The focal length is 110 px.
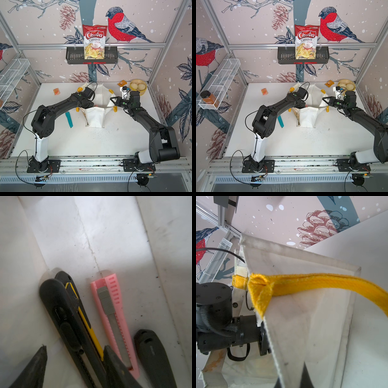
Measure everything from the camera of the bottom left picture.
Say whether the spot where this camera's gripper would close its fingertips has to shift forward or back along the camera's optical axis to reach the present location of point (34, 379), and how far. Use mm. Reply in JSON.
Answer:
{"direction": "back", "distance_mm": 28}

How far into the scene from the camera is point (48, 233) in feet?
0.39

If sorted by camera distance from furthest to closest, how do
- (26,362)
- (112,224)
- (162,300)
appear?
(162,300), (112,224), (26,362)

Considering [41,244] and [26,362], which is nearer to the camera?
[26,362]

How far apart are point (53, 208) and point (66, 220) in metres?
0.02

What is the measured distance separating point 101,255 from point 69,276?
0.144 ft

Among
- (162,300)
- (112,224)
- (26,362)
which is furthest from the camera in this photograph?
(162,300)

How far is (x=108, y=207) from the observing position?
0.402 ft

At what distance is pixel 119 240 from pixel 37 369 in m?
0.14

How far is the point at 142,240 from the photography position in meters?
0.13

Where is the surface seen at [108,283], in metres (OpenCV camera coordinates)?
(0.013, -0.010, 0.132)

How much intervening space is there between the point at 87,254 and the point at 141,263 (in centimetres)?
6.2

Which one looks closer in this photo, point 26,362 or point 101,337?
point 26,362

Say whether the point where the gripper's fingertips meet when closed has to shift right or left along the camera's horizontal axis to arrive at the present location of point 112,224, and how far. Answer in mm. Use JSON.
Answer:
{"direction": "right", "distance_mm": 38}

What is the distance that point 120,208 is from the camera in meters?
0.12

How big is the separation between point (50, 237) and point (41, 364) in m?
0.12

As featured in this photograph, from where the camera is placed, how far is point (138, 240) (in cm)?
12.9

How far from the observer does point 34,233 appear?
11.6cm

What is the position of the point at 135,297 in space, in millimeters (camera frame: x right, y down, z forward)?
(46, 6, 147)

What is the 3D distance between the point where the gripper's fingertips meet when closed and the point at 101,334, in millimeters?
70

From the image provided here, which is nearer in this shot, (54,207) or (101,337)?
(54,207)

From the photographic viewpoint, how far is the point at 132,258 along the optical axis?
0.438 feet

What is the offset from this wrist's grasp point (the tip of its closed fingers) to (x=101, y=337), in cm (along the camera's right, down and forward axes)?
(2.7, 1.2, 6.5)

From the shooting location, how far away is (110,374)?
8.3cm

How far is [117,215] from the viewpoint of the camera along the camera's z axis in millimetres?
124

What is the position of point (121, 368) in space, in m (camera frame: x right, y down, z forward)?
(0.015, 0.045, 0.074)

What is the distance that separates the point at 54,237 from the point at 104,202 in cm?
6.6
